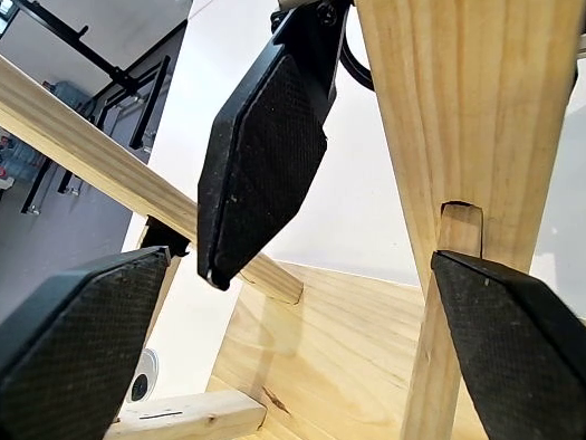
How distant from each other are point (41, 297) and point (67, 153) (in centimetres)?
10.4

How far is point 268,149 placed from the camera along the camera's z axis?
0.096 metres

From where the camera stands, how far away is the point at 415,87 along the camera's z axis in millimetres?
91

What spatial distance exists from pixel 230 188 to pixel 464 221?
66 millimetres

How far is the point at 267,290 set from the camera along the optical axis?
262 millimetres

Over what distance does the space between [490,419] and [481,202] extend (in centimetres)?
5.5

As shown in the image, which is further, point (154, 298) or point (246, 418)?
point (246, 418)

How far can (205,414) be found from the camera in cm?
21.6

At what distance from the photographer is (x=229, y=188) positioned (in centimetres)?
8.7

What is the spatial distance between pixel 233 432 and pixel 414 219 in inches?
7.78

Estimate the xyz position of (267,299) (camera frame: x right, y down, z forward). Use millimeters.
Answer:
(-22, 70, 293)

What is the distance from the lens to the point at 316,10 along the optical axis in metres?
0.113

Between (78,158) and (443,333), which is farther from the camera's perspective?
(78,158)

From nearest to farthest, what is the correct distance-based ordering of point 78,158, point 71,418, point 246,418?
1. point 71,418
2. point 78,158
3. point 246,418

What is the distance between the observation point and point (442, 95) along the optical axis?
0.293 ft

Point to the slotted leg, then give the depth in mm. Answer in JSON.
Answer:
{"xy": [472, 84], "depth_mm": 83}

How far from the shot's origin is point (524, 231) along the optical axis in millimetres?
102

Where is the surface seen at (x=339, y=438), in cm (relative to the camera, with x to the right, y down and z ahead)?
(3.0, 13.8, 21.0)
